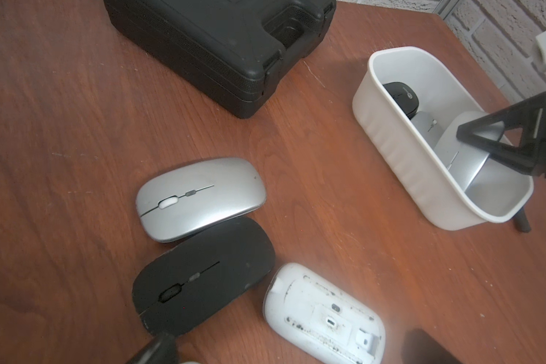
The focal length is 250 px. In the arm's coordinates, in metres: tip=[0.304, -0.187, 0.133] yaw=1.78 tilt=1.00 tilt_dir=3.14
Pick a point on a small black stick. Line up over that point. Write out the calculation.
Small black stick: pixel (520, 221)
Spot straight below the gripper: (245, 340)
Offset right in the picture: about 0.404 m
Offset up in the picture: about 0.148 m
Picture right, in the arm's axes = (cos(yaw), sin(yaw)) = (cos(1.78), sin(1.78)) = (-0.208, 0.978)
Picture up, in the arm's axes = (-sin(yaw), cos(yaw)) = (-0.978, -0.208)
Move = offset right * picture right + offset up * picture up = 0.404 * (-0.208, 0.978) + 0.148 * (-0.978, -0.208) = (-0.229, 0.364) m
Target = tip + move = (0.304, -0.187) + (-0.229, 0.364) = (0.075, 0.177) m
Distance to move = sqrt((-0.229)^2 + 0.364^2) = 0.430 m
Lined up to begin with (within 0.02 m)? 0.430 >= 0.02, so no
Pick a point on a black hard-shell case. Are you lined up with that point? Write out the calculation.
Black hard-shell case: pixel (213, 30)
Spot straight below the gripper: (245, 340)
Offset right in the picture: about -0.064 m
Offset up in the picture: about 0.247 m
Picture right, in the arm's axes = (cos(yaw), sin(yaw)) = (cos(1.78), sin(1.78)) = (-0.208, 0.978)
Picture up, in the arm's axes = (-sin(yaw), cos(yaw)) = (-0.978, -0.208)
Move = offset right * picture right + offset up * picture up = -0.064 * (-0.208, 0.978) + 0.247 * (-0.978, -0.208) = (-0.228, -0.114) m
Target = tip + move = (0.304, -0.187) + (-0.228, -0.114) = (0.076, -0.301) m
Distance to move = sqrt((-0.228)^2 + (-0.114)^2) = 0.255 m
Lined up (within 0.02 m)? 0.255 >= 0.02, so no
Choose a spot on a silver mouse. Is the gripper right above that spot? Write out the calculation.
Silver mouse: pixel (464, 159)
Spot straight below the gripper: (245, 340)
Offset right in the picture: about 0.263 m
Offset up in the picture: about 0.196 m
Picture right, in the arm's axes = (cos(yaw), sin(yaw)) = (cos(1.78), sin(1.78)) = (-0.208, 0.978)
Picture up, in the arm's axes = (-sin(yaw), cos(yaw)) = (-0.978, -0.208)
Move = offset right * picture right + offset up * picture up = 0.263 * (-0.208, 0.978) + 0.196 * (-0.978, -0.208) = (-0.246, 0.216) m
Target = tip + move = (0.304, -0.187) + (-0.246, 0.216) = (0.058, 0.029) m
Distance to move = sqrt((-0.246)^2 + 0.216^2) = 0.327 m
Lined up (within 0.02 m)? 0.327 >= 0.02, so no
